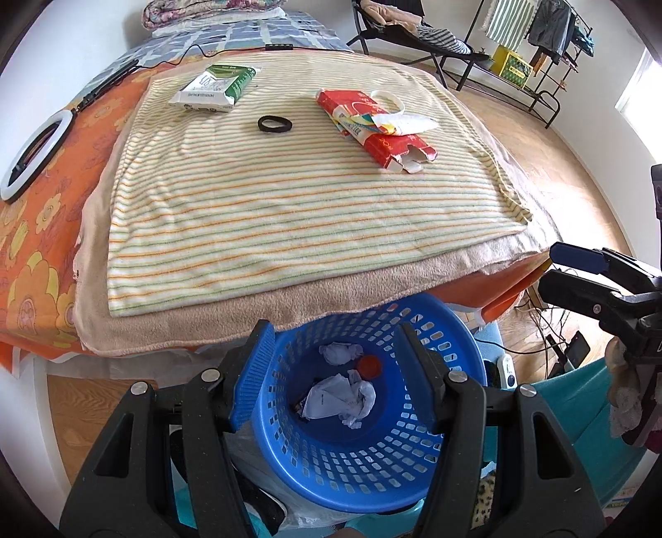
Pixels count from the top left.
- What distance separates the spot at <208, 337> from the camera?
- The camera's distance to the spot at <208, 337> comes out to 17.3 centimetres.
- what is distance of the spot at <487, 251> to the camera
- The spot at <487, 251> sits 24.6 centimetres from the camera.
- Is the spot at <126, 183> in excess of 10 centimetres from the lens?
- Yes.
- Estimate the distance that separates the spot at <480, 113> and the spot at <126, 183>.
- Going straight from the spot at <480, 113> to the spot at <126, 183> covers 182.4 centimetres.
- Estimate the true distance between the spot at <487, 251> and the spot at <208, 337>.
- The spot at <208, 337> lies at a distance from the spot at <487, 251> of about 28.6 centimetres.
- Would you say the spot at <480, 113> lies more than 210 centimetres from where the camera is?
- No.
